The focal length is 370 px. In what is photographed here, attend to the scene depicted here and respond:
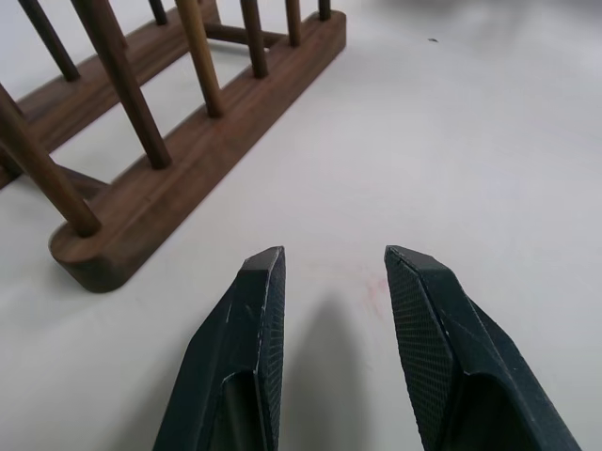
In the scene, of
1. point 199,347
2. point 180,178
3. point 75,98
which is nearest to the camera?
point 199,347

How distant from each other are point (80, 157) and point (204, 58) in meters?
0.088

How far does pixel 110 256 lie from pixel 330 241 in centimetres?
8.1

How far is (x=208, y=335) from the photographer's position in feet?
0.218

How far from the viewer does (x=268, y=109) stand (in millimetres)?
192

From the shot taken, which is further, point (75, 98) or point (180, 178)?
point (75, 98)

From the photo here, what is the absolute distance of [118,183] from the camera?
148mm

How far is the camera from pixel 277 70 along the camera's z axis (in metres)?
0.198

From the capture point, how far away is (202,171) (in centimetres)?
16.0

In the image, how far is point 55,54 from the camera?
0.206 meters

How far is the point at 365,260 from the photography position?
0.137m

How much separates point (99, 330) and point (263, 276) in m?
0.084

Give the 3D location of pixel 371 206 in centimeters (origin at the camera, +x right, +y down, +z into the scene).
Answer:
(2.9, -0.9, 15.4)

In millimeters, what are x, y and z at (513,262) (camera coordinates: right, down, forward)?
(76, 13, 132)

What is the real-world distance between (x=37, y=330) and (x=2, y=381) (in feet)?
0.058

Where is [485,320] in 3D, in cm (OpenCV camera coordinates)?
(3.3, 1.7, 6.6)

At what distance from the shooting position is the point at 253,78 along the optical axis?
0.194m

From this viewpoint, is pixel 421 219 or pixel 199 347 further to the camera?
pixel 421 219

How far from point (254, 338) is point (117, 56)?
0.109m

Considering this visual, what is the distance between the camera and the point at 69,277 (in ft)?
0.470

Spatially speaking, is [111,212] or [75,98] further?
[75,98]

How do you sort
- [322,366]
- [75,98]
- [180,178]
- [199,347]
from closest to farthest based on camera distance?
[199,347]
[322,366]
[180,178]
[75,98]

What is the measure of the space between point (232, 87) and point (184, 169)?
0.061 m
